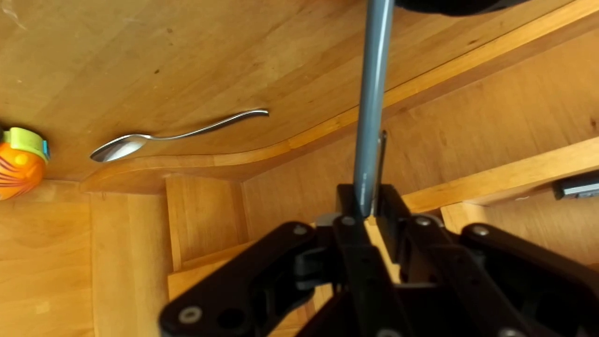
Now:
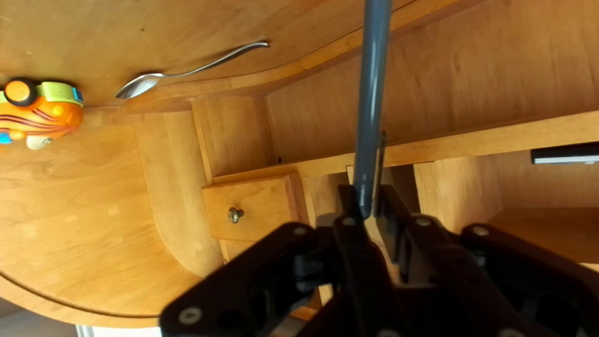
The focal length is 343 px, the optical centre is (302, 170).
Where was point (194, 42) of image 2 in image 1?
[199, 100]
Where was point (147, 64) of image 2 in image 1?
[137, 123]
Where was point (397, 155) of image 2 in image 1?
[421, 201]
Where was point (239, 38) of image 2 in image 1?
[243, 101]
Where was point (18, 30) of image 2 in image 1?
[25, 44]
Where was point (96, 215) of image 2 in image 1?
[18, 312]
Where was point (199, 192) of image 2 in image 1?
[155, 288]
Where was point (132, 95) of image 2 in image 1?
[108, 159]
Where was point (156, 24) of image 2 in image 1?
[173, 67]
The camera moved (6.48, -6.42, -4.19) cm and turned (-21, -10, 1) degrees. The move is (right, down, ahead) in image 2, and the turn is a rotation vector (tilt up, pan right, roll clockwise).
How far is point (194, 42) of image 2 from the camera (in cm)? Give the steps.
In image 1: (199, 100)
Lens distortion: small
With the camera's turn undone = (199, 100) rotated by (21, 10, -1) degrees = (249, -41)
Shift in y = -41 - 42 = -83 px
Pixels from centre = -41 - 170 = -211 px
Depth = (focal length * move down - pixels from centre * move ahead) / shift = (343 * (-6.42) - (-211) * (-4.19)) / (-83) = (-2202.06 - 884.09) / (-83) = -3086.15 / (-83) = 37.2 cm
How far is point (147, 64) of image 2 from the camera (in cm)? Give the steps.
In image 1: (137, 123)
Lens distortion: small
With the camera's turn undone = (137, 123) rotated by (21, 10, -1) degrees = (189, -7)
Shift in y = -7 - 64 = -71 px
Pixels from centre = -7 - 170 = -177 px
Depth = (focal length * move down - pixels from centre * move ahead) / shift = (343 * (-6.42) - (-177) * (-4.19)) / (-71) = (-2202.06 - 741.63) / (-71) = -2943.69 / (-71) = 41.5 cm
